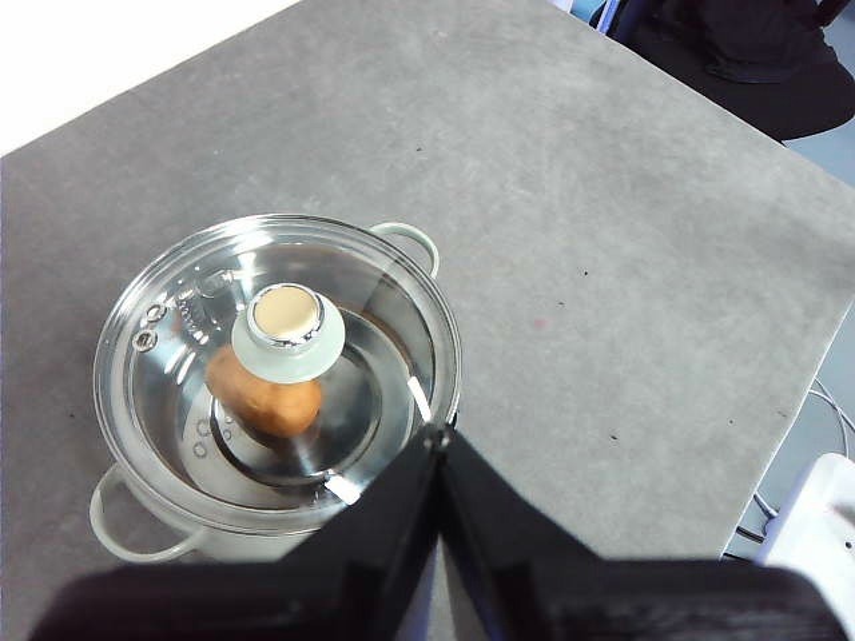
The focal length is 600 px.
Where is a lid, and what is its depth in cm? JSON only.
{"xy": [277, 354], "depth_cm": 37.2}
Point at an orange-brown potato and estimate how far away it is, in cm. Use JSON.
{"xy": [281, 410], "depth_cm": 44.0}
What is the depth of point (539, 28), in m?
0.866
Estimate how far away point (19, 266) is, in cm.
58.0
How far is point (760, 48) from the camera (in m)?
1.399
